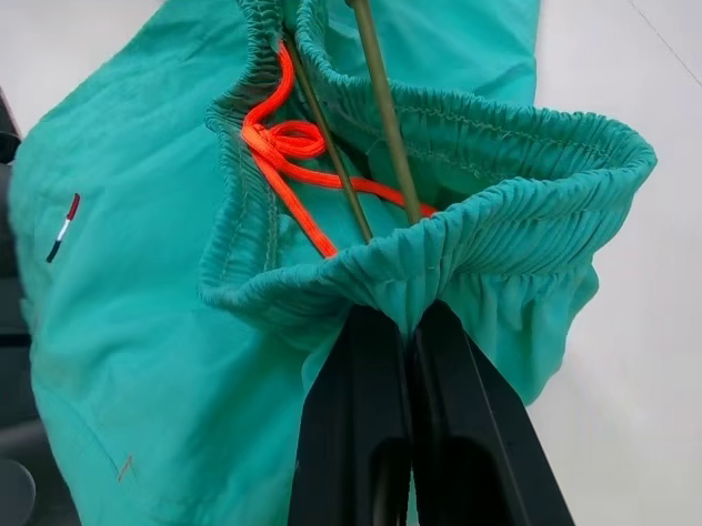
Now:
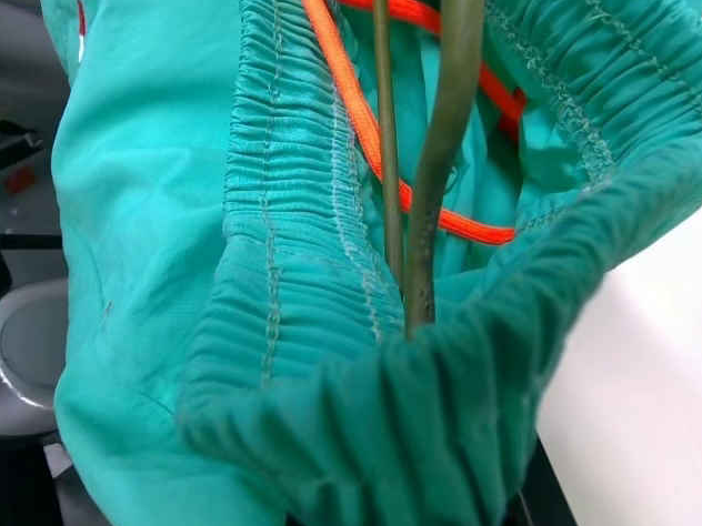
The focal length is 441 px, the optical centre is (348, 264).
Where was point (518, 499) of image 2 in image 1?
on the gripper
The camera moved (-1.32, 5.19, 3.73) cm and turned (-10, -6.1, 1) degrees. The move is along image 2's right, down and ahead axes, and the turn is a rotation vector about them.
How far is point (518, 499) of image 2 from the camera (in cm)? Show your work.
Match in image 1: it moves with the camera, so can't triangulate
Estimated depth ≈ 6.3 cm
